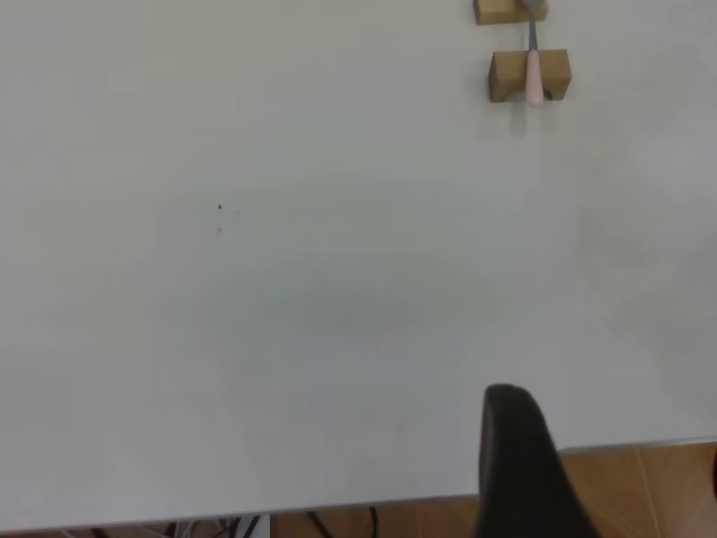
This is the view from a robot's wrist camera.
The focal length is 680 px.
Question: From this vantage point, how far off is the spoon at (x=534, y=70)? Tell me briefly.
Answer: The camera is separated from the spoon at (x=534, y=70) by 0.550 m.

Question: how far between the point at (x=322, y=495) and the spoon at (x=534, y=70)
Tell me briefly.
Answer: Taking depth into account, the point at (x=322, y=495) and the spoon at (x=534, y=70) are 0.363 m apart.

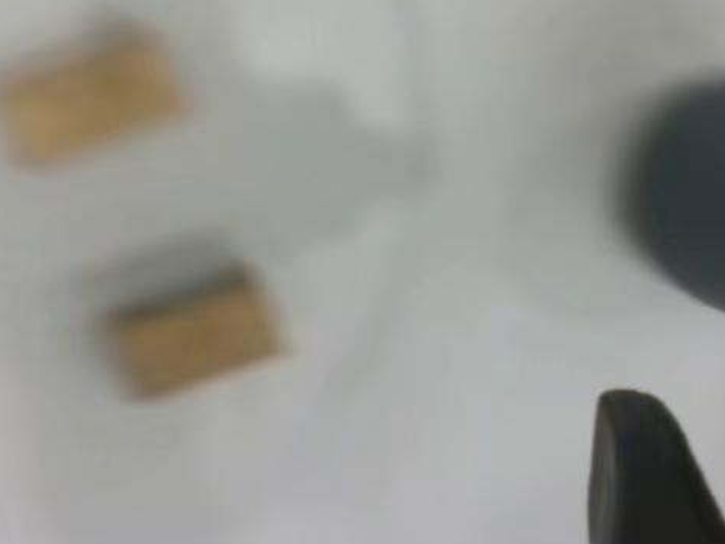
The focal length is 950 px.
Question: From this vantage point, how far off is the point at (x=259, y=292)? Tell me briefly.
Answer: The camera is separated from the point at (x=259, y=292) by 0.366 m.

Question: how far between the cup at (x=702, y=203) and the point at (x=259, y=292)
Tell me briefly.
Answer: Taking depth into account, the cup at (x=702, y=203) and the point at (x=259, y=292) are 0.174 m apart.

